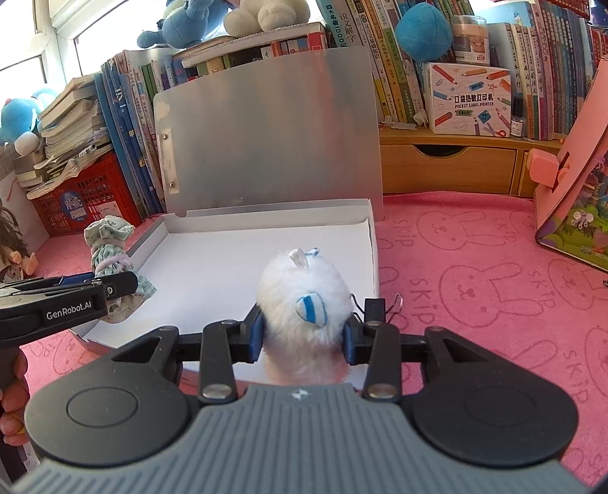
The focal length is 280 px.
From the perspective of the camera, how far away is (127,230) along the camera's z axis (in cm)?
21.8

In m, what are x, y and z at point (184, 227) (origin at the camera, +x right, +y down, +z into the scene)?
(-0.169, -0.021, 0.389)

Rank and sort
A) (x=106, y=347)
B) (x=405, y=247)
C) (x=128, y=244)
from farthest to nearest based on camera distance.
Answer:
(x=128, y=244) → (x=405, y=247) → (x=106, y=347)

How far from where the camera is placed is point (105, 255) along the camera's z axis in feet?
0.66

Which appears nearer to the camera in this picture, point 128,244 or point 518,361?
point 518,361

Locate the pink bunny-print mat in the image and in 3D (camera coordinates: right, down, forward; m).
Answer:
(475, 273), at (0.175, 0.033, 0.245)

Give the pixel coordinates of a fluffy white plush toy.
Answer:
(304, 304)

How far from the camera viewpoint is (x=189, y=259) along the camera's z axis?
0.34 m

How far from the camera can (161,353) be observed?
7.0 centimetres

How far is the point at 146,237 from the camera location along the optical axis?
0.36 meters

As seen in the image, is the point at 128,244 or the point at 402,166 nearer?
the point at 402,166

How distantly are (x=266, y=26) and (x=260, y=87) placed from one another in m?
0.10

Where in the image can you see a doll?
(15, 243)

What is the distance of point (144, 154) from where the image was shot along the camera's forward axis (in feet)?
1.29

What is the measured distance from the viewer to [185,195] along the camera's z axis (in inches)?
15.48

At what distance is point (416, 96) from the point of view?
1.144 feet

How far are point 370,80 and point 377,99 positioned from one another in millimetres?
87

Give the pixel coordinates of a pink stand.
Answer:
(570, 170)

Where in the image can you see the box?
(235, 258)

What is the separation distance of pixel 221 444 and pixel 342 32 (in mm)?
416

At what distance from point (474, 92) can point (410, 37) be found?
0.11 meters

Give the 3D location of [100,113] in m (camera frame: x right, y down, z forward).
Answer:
(-0.332, -0.212, 0.348)
